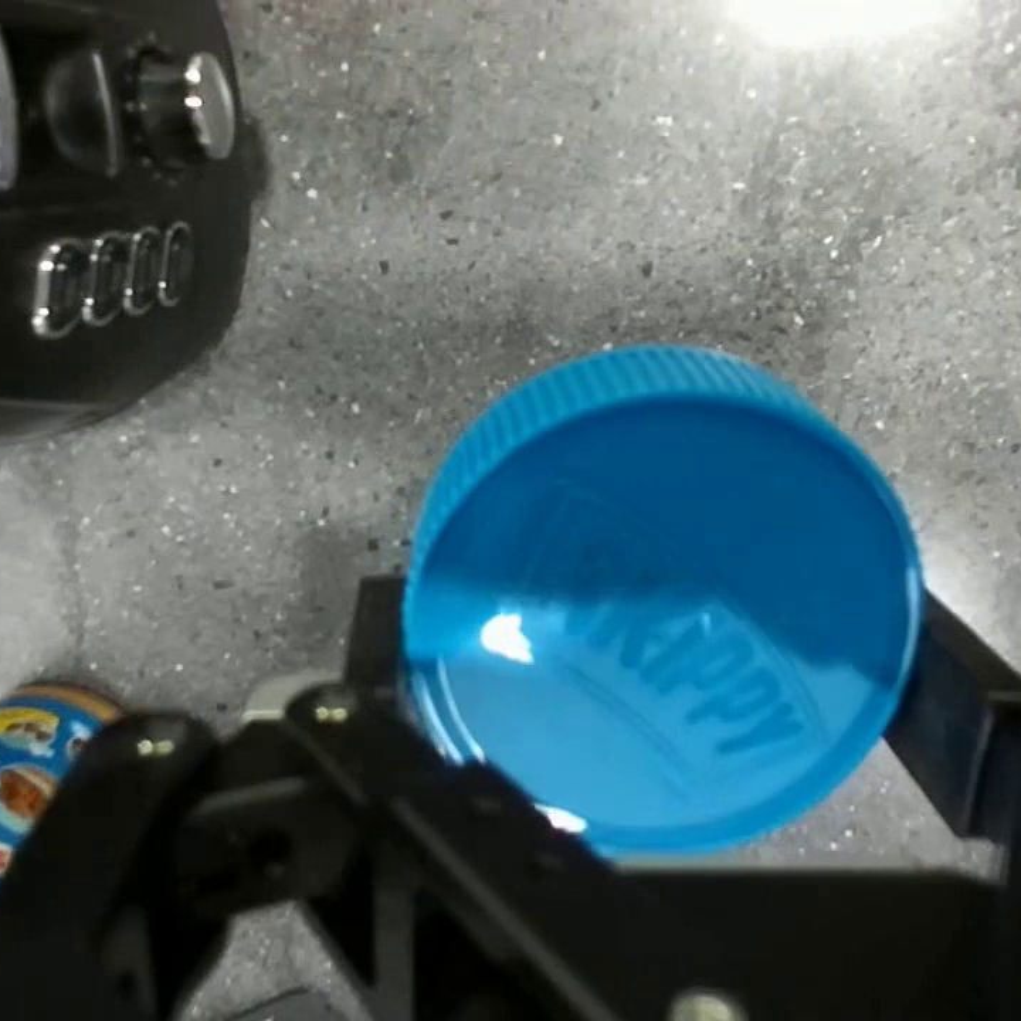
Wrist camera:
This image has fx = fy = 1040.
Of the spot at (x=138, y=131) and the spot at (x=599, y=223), the spot at (x=599, y=223) is lower.
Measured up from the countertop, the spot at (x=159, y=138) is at 8.5 centimeters.
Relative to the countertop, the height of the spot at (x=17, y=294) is 12.3 centimeters.
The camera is 30.4 centimeters above the countertop.
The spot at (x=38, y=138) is 12.1 centimeters above the countertop.
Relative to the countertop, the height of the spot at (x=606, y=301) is 0.0 centimeters.
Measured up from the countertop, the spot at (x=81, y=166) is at 10.9 centimeters.
